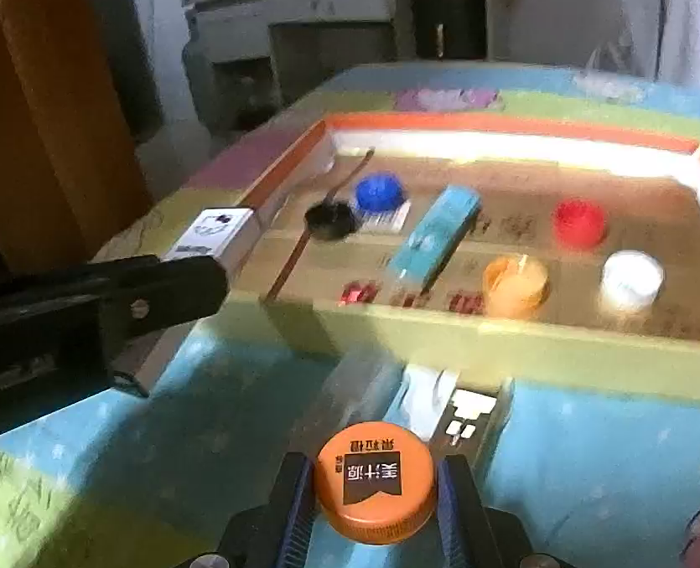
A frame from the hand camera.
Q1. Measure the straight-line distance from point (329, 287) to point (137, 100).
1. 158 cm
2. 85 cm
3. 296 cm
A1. 3

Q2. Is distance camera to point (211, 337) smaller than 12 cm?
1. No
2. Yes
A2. 1

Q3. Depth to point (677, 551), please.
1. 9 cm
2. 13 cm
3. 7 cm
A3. 2

